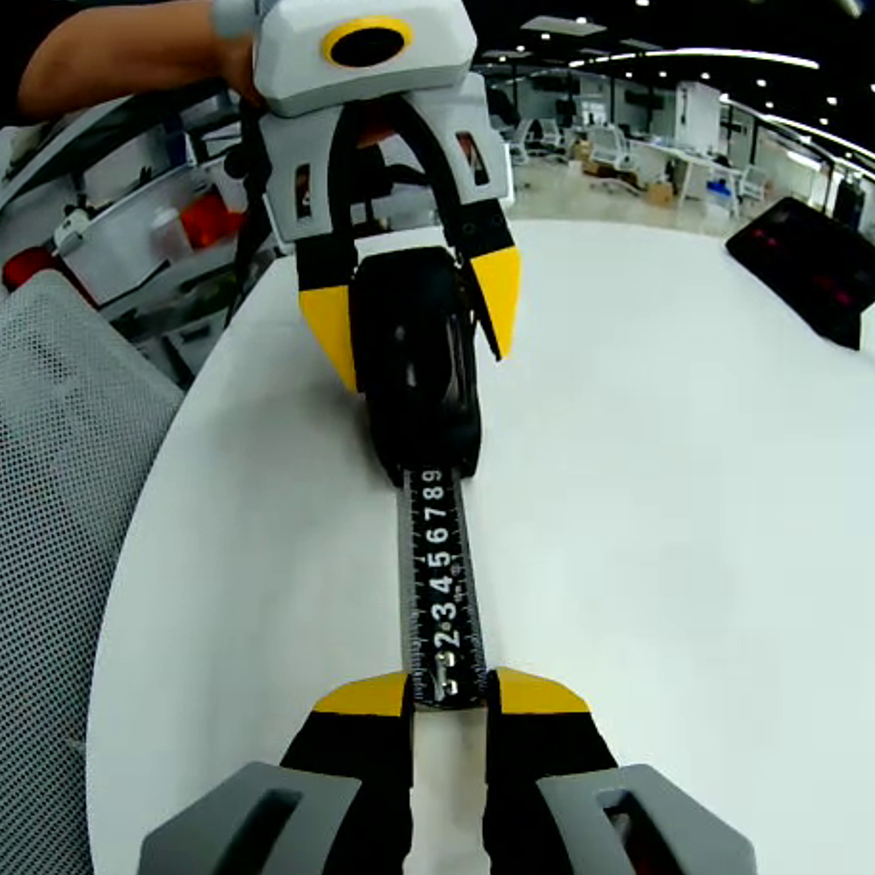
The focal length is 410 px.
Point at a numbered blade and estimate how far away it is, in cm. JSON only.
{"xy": [443, 646], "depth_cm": 12.1}
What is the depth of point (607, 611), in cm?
13.7
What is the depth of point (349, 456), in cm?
19.9
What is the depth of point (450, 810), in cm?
9.7
